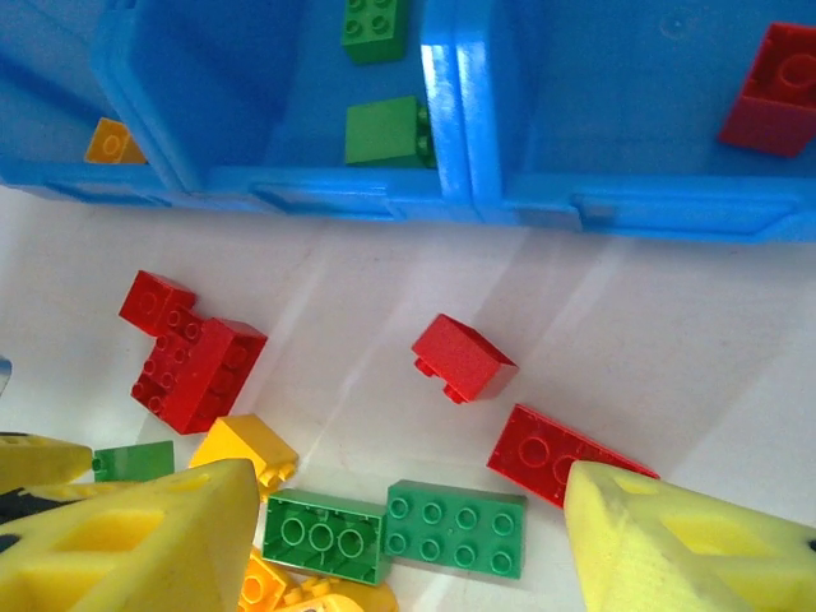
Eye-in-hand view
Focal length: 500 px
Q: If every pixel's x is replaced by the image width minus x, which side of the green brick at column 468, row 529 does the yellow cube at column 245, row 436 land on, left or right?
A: Right.
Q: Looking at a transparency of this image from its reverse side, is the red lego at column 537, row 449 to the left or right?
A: Left.
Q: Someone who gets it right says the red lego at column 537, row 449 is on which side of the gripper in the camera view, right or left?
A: Right.
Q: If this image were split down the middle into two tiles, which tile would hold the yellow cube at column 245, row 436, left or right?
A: Left.
